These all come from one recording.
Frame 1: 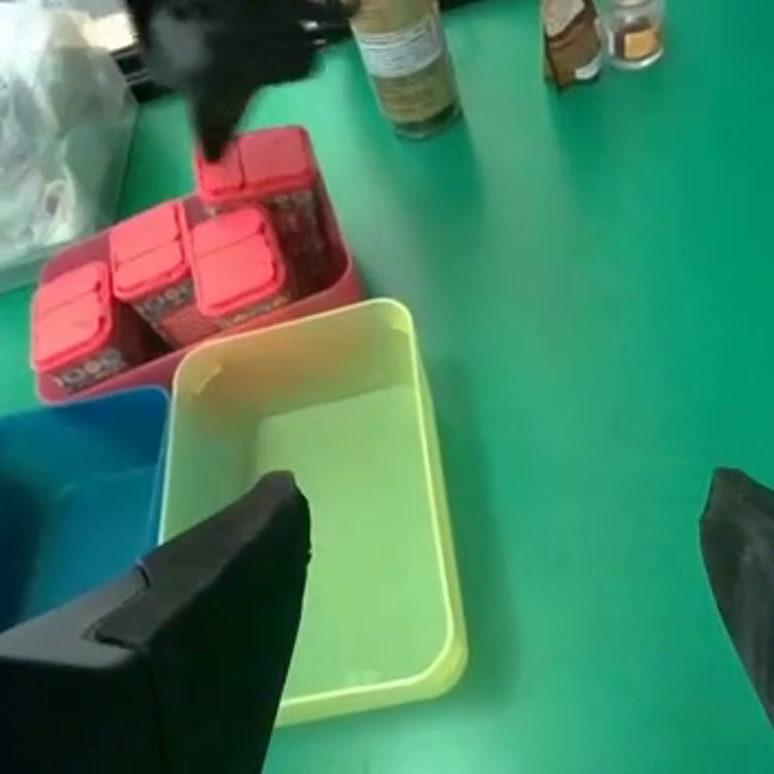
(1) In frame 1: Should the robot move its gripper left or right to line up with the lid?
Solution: left
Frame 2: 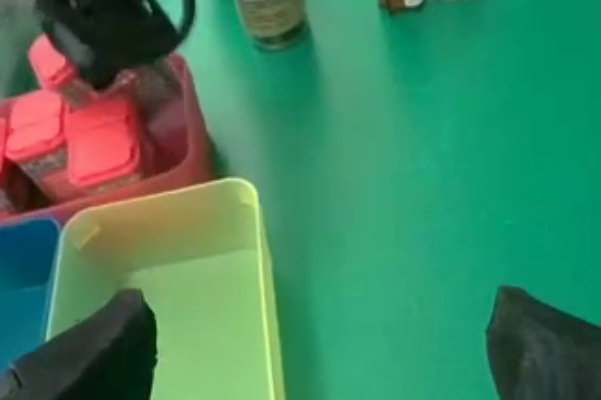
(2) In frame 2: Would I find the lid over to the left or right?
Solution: left
